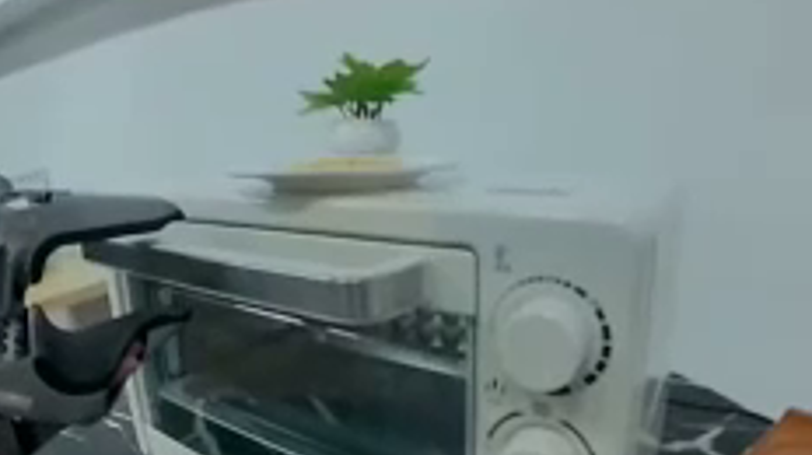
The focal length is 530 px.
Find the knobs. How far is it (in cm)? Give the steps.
Pixel: (547, 334)
Edge pixels: (507, 374), (584, 297)
Size in the image = √((584 - 507)² + (374 - 297)²) = 109 px
Physical size ≈ 4.5 cm
Depth = focal length × physical size / size in the image = 530 × 4.5 / 109 = 21.9 cm
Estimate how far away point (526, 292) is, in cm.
22.3
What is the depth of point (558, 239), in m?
0.21
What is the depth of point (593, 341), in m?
0.21
